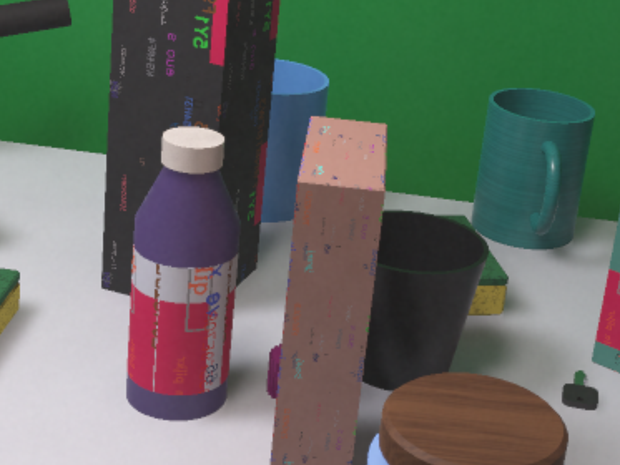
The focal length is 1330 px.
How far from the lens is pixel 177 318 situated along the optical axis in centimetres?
66.7

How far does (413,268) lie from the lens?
2.538 feet

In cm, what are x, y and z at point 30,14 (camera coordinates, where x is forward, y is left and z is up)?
(93.5, 19.3, 15.2)

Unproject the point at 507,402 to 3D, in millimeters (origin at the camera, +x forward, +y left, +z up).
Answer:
(490, -73, -63)

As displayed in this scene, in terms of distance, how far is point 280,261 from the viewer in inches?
34.43

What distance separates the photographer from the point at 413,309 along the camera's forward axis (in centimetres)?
70.5

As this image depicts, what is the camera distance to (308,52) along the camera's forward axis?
3.496 feet

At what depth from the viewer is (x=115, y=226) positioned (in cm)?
79.8

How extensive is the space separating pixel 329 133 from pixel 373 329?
0.15 m

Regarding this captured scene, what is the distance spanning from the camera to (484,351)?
2.580 feet

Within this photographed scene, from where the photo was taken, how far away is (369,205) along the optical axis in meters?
0.56

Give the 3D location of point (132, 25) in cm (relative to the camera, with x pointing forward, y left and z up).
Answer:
(74.6, 9.9, 11.5)

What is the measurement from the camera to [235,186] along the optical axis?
0.79 m
